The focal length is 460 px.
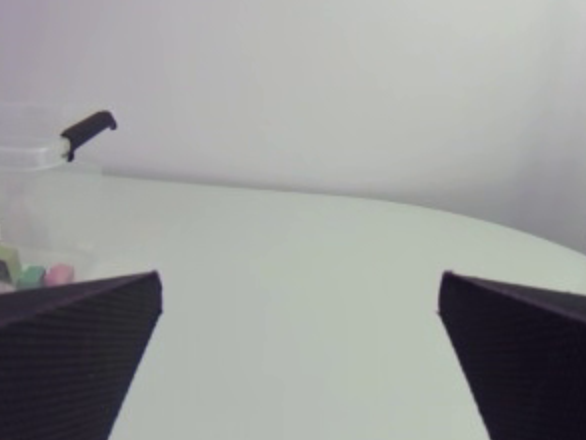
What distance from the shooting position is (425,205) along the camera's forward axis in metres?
0.82

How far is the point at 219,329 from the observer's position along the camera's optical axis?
0.43 meters

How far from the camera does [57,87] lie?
0.72m

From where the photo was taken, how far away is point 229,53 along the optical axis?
2.321 ft

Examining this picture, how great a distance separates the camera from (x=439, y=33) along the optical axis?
2.272ft

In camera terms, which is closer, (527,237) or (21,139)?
(21,139)

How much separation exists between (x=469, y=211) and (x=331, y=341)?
51.8 centimetres

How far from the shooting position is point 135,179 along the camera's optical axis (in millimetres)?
772

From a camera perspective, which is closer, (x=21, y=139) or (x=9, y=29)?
(x=21, y=139)

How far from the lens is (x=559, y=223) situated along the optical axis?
84.5cm

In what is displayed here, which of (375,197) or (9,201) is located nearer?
(9,201)

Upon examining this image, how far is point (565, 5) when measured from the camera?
2.171ft

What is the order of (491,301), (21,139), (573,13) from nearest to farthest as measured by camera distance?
(491,301), (21,139), (573,13)

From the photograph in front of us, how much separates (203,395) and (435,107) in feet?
2.01

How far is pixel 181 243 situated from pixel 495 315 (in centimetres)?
52.8

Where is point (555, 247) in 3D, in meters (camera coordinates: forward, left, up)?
(0.651, -0.422, -0.054)

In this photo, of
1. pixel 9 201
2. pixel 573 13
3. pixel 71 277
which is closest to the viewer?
pixel 9 201

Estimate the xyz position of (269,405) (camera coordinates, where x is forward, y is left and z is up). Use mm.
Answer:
(344, 20, -149)

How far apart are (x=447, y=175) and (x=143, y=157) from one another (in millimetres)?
553

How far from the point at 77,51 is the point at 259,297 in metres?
0.55

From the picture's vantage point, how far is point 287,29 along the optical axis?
27.22 inches

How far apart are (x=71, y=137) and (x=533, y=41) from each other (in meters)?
0.76

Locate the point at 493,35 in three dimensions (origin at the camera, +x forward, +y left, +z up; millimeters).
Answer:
(692, -350, 316)
